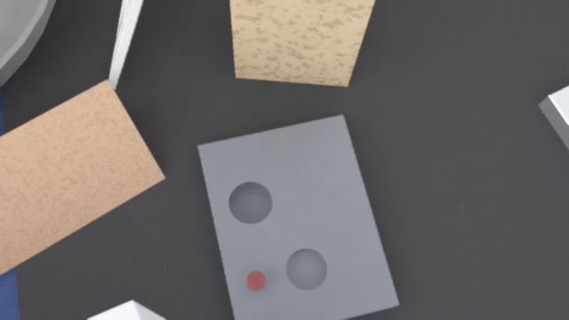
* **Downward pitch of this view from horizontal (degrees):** 71
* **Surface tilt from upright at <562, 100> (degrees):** 90
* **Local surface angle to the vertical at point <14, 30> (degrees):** 59
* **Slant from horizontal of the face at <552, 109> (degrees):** 89
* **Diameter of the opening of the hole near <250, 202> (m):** 0.02
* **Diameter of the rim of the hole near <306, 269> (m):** 0.02
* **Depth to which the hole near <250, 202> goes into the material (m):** 0.01
